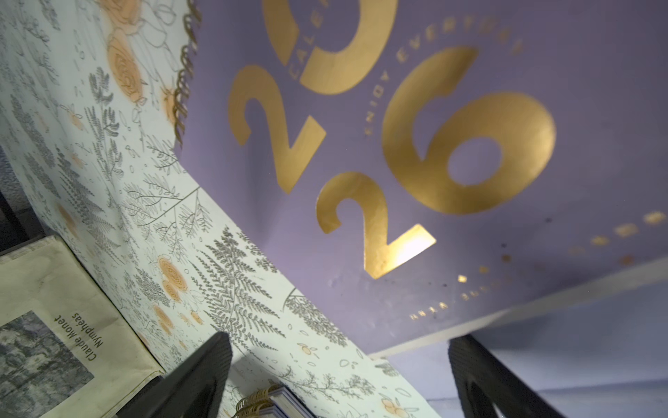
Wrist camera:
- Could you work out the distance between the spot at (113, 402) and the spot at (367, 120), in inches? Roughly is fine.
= 30
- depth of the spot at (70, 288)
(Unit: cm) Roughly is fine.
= 44
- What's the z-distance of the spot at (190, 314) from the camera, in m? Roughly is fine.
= 0.26
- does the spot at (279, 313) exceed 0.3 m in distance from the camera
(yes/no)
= no
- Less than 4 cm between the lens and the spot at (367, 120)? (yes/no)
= no
